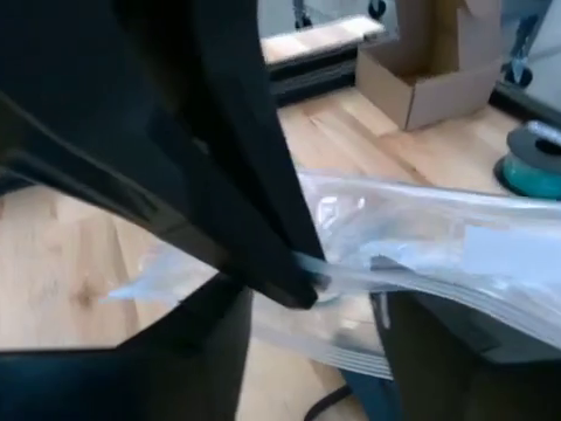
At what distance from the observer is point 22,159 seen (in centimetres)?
7.8

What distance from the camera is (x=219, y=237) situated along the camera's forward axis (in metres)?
0.075

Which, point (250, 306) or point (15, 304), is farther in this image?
point (15, 304)

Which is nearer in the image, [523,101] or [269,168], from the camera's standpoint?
[269,168]

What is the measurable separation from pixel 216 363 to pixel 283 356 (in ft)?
0.603

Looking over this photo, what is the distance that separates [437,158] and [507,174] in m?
0.061

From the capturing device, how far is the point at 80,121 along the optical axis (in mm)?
59

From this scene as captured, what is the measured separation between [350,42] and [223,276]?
1.619ft

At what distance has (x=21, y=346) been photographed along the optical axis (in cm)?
25.2

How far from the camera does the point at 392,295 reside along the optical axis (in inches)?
3.61

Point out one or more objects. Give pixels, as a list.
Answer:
- clear bag (361, 278)

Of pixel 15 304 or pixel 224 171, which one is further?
pixel 15 304

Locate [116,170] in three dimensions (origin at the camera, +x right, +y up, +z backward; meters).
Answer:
(-0.027, 0.007, -0.063)

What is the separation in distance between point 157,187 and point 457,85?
0.383 meters

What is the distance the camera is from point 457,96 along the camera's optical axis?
38.3 cm

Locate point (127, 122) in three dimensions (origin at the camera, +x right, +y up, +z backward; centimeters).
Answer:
(-2.6, 1.5, -6.4)

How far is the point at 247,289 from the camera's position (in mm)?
87

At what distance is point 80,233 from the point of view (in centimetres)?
32.0
